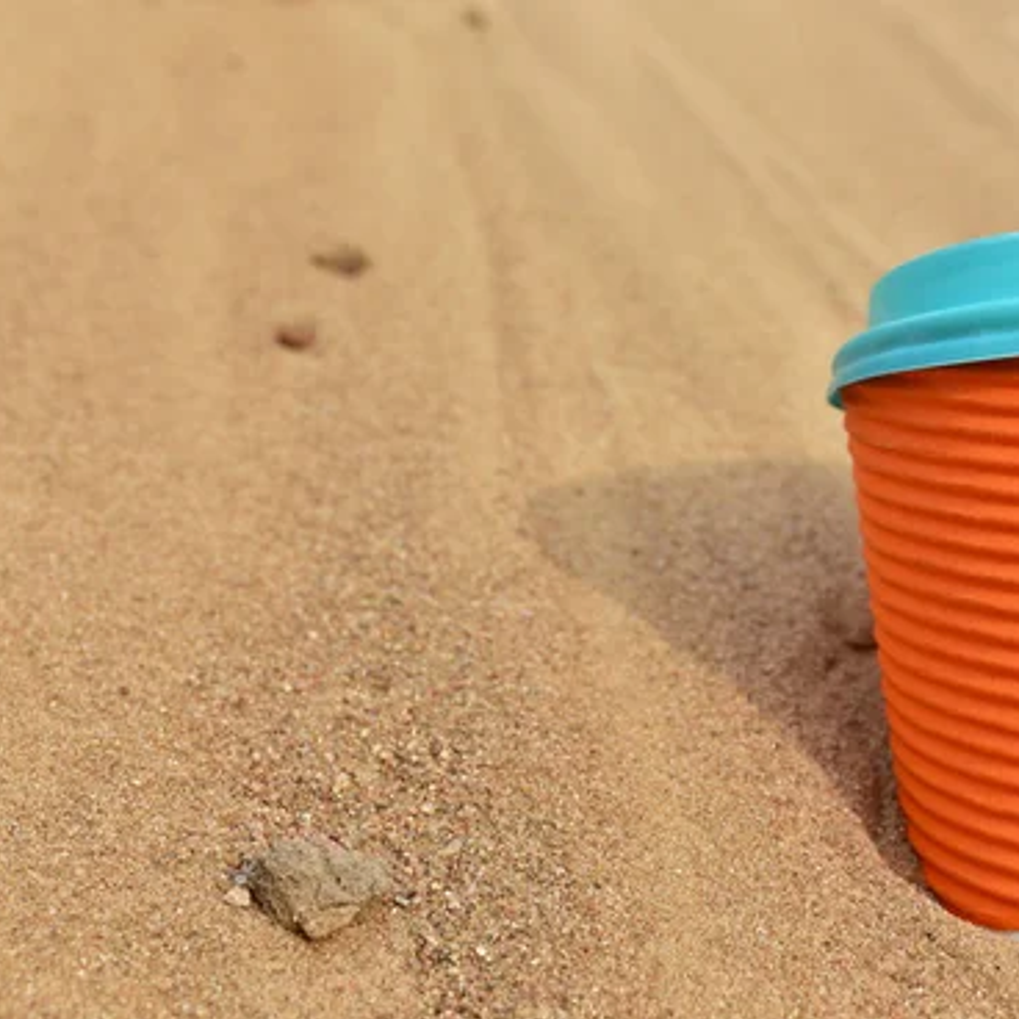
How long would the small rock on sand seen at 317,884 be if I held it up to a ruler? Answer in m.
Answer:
0.022 metres
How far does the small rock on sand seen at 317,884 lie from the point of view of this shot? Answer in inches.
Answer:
11.2 inches
